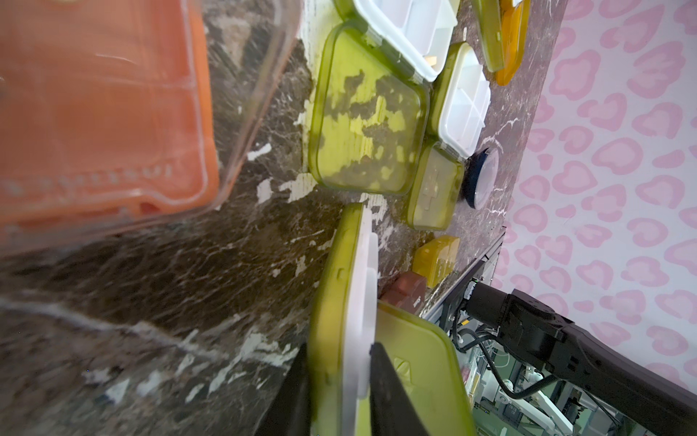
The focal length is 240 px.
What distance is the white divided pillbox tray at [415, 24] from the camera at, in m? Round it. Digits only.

0.12

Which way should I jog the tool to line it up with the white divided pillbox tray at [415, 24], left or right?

right

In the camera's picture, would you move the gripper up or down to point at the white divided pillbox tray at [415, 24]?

up

